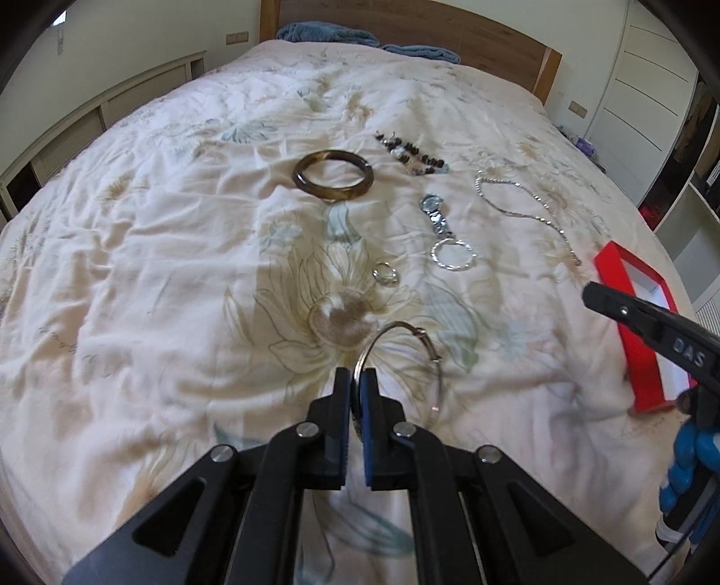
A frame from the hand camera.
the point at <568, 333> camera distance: 19 cm.
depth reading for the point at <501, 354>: 17 cm.
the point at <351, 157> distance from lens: 25 cm.
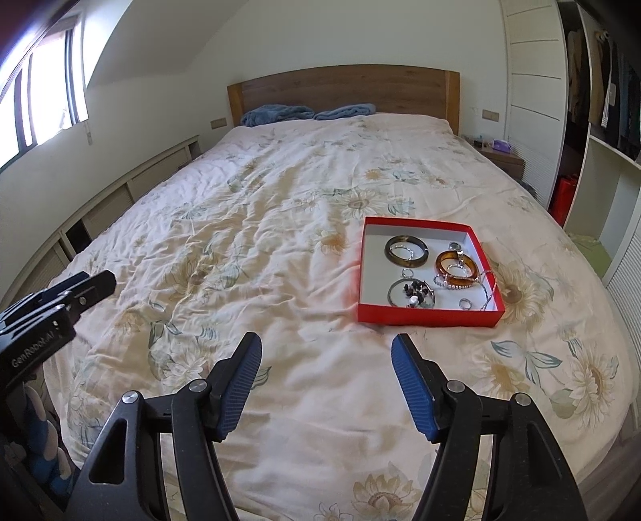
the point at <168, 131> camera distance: 148 cm.
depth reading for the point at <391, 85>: 141 cm.
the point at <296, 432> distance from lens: 20 cm.
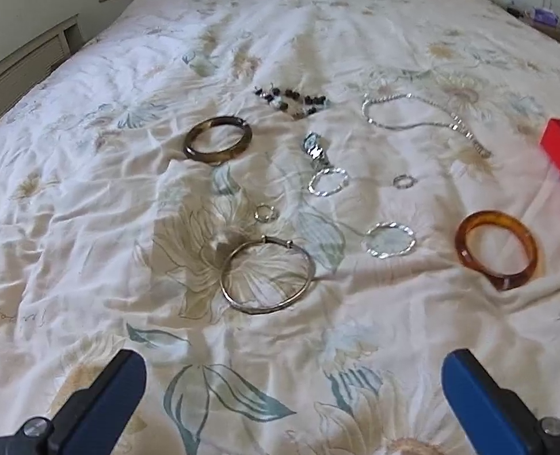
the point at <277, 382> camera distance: 20 cm.
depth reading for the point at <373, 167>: 34 cm.
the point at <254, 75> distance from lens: 52 cm.
